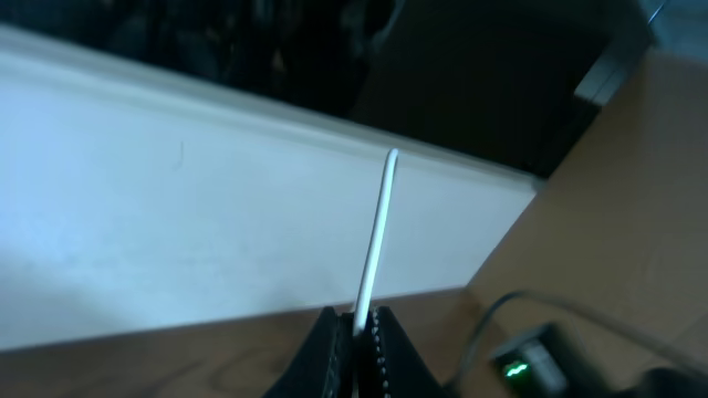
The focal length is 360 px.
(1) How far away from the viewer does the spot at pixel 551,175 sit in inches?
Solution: 37.3 inches
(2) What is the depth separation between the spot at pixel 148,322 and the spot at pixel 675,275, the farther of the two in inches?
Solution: 8.4 inches
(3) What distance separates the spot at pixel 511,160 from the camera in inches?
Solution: 34.7 inches
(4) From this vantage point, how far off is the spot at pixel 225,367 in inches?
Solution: 21.6 inches
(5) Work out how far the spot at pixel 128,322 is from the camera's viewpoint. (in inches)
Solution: 20.0 inches
